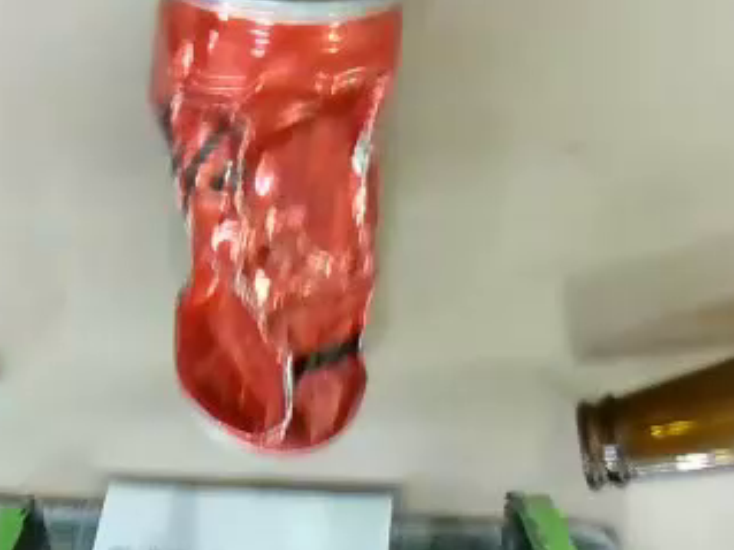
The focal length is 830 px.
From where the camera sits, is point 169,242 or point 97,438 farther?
point 97,438

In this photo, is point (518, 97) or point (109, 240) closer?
point (518, 97)

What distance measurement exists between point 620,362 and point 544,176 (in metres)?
0.068

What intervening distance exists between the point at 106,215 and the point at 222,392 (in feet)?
0.215

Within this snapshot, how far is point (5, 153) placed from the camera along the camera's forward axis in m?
0.222

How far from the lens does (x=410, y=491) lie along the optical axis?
0.286m

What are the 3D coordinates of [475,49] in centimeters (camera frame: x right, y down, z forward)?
(2.7, -5.4, 19.5)

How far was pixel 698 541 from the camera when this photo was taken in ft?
0.947

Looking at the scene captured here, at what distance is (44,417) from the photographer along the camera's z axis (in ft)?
0.937

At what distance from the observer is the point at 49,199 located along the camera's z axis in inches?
9.05

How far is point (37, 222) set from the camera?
23.5cm

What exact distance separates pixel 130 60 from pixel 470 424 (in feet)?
0.500

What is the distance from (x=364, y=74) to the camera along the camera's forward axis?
162mm

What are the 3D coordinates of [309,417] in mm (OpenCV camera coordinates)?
(-14, 36, 211)

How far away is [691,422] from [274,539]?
14.9 cm

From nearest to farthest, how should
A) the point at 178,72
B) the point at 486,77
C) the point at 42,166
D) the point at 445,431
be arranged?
the point at 178,72 → the point at 486,77 → the point at 42,166 → the point at 445,431

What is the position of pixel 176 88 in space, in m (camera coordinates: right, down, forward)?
(-0.038, -0.038, 0.162)

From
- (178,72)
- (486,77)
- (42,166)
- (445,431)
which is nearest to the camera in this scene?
(178,72)

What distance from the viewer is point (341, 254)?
7.52 inches

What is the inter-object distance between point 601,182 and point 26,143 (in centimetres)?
15.8

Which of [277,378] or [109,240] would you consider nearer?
[277,378]

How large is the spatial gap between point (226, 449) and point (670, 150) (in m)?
0.176

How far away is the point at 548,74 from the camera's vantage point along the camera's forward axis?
0.644 ft
